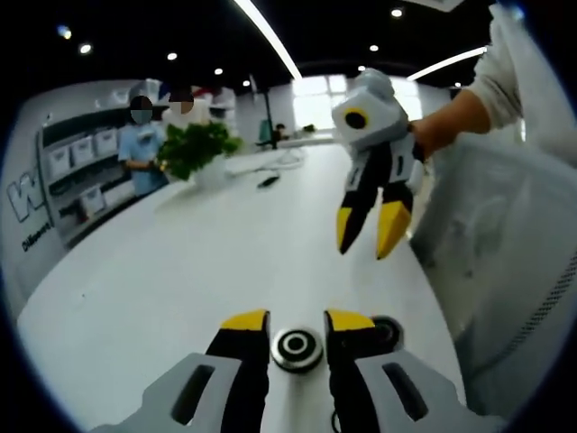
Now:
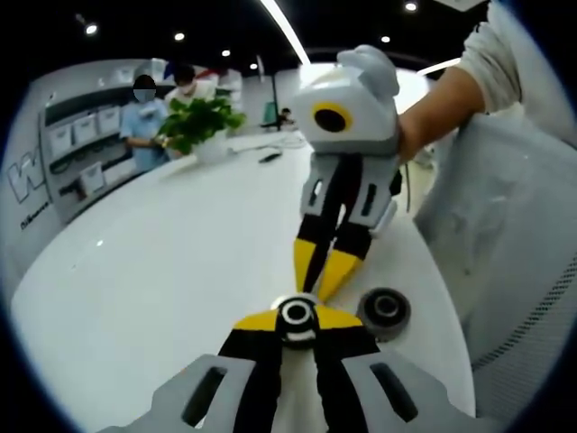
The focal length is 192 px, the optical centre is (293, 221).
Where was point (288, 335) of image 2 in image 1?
[296, 359]
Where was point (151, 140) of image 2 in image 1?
[150, 163]
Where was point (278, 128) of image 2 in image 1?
[273, 146]
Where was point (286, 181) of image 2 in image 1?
[285, 207]
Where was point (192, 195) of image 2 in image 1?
[195, 223]
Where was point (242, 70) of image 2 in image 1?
[236, 88]
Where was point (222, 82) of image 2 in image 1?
[216, 101]
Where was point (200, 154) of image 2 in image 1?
[199, 179]
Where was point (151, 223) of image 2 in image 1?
[157, 253]
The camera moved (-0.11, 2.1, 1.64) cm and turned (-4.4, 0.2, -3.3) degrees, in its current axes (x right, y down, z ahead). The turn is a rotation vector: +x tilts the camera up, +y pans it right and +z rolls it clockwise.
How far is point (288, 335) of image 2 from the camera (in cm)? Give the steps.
In image 1: (296, 359)
Lens distortion: too large to triangulate
Depth by eye ≈ 10.9 cm
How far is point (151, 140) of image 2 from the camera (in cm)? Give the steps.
In image 1: (150, 163)
Lens distortion: too large to triangulate
Depth by eye ≈ 117.0 cm
